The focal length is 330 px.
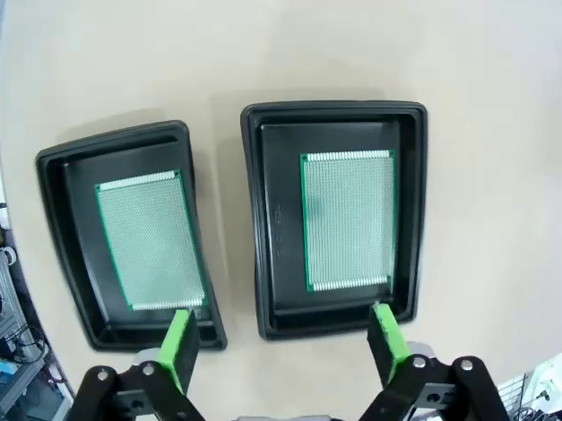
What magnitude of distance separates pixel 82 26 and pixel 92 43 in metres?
0.023

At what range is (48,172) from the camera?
215 millimetres

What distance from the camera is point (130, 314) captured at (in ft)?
0.896

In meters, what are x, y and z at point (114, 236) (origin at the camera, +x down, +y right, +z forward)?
(0.023, -0.145, 0.255)

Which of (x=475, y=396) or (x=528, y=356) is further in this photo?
(x=528, y=356)

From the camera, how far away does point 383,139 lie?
0.834 feet

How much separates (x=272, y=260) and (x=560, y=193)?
0.348m

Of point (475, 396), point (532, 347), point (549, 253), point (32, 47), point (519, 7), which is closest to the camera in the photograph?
point (475, 396)

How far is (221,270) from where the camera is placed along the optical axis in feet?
0.890

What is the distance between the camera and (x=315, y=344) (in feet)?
0.974

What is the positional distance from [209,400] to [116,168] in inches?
10.13

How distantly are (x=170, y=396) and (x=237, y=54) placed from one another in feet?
0.757

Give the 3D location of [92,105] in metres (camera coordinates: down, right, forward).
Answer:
(-0.088, -0.157, 0.230)

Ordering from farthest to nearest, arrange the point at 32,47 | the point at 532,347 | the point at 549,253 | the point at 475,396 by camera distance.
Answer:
the point at 532,347
the point at 549,253
the point at 32,47
the point at 475,396

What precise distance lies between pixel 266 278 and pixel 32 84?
0.279 m

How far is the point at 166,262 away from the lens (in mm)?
263

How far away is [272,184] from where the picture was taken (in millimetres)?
257

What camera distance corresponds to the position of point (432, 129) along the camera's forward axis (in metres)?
0.256

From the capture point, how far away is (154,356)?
10.8cm

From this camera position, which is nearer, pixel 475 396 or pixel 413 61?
pixel 475 396

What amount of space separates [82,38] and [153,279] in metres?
0.224

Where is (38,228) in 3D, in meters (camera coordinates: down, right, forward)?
(0.017, -0.233, 0.250)

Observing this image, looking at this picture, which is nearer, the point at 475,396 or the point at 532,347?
the point at 475,396
